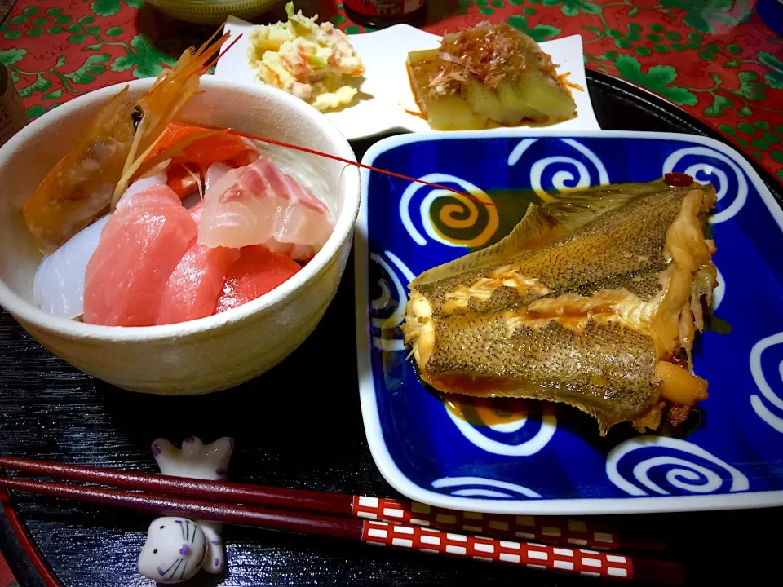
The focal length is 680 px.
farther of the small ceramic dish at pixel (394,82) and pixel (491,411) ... The small ceramic dish at pixel (394,82).
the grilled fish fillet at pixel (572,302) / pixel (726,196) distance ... 11.8 cm.
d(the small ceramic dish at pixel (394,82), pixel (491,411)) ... 24.9 cm.
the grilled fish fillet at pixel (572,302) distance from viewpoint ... 25.5 cm.
